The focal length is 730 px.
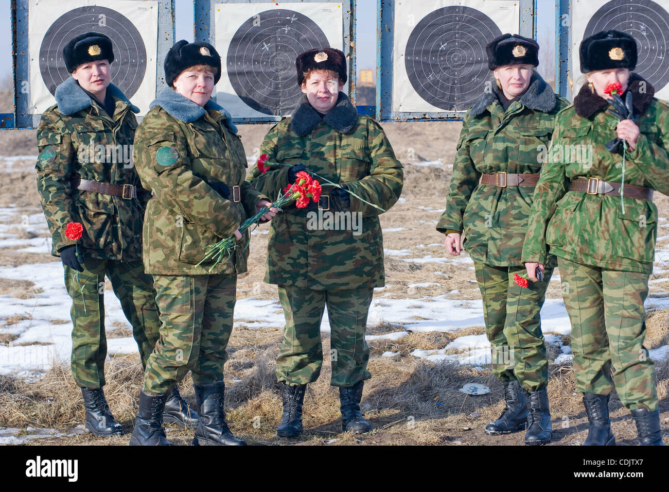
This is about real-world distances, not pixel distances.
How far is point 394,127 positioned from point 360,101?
7.77 feet

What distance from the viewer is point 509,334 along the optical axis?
3965mm

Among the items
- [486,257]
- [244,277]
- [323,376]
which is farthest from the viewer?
[244,277]

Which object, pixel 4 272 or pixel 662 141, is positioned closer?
pixel 662 141

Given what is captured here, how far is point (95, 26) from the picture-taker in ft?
18.1

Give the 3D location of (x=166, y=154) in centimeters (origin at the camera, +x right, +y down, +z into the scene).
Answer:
(-80, -44, 348)

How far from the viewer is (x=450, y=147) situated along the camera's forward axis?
27.4 metres

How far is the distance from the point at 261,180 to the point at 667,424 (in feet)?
8.60

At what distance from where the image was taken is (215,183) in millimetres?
3660

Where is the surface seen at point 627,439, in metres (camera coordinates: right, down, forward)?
(1.51, 1.00, 3.77)

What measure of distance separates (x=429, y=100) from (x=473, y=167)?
1492mm

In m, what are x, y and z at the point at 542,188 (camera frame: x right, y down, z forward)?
(1.03, -0.29, 3.61)

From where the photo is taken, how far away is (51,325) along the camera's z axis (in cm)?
696

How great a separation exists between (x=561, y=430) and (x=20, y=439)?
9.80 ft

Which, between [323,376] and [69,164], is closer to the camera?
[69,164]

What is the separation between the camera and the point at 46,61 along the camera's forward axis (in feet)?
18.2

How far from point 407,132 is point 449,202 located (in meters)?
27.6

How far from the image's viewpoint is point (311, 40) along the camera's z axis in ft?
18.0

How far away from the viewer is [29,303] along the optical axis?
7.95 meters

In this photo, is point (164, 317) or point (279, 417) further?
point (279, 417)

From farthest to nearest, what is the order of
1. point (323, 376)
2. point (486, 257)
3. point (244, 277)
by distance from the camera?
point (244, 277) > point (323, 376) > point (486, 257)

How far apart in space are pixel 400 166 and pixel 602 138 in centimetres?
114

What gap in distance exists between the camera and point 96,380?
4.23 meters
